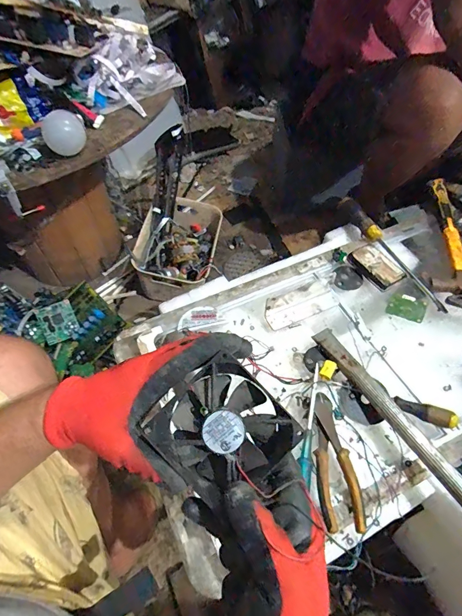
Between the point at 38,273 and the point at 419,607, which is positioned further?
the point at 38,273

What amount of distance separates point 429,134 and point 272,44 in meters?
1.50

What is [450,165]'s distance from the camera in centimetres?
128.5

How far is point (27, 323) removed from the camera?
870mm

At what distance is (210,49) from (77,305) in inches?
56.69

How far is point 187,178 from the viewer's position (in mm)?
1351

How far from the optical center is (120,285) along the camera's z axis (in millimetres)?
1046

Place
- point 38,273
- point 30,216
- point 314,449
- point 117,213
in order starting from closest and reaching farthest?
point 314,449, point 30,216, point 38,273, point 117,213

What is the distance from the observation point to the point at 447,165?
129.1 cm

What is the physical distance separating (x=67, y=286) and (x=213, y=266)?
464 mm

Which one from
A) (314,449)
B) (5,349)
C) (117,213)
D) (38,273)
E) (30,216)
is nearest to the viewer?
(5,349)

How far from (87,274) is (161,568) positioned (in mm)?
776

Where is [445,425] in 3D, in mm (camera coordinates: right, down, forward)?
(289, 160, 484)

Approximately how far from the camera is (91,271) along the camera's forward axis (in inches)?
41.85

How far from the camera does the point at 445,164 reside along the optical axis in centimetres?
129.1

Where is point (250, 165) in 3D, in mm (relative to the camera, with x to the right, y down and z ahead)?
(73, -544, 1391)

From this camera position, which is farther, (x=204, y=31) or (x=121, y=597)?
(x=204, y=31)

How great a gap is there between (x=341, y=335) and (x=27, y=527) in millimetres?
494

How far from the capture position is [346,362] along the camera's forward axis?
544 millimetres

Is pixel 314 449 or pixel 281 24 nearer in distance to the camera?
pixel 314 449

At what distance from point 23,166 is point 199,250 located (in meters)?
0.48

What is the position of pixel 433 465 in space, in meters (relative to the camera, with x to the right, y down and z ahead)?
(0.249, 0.194, 0.439)

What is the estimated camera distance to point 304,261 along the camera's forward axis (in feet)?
2.29
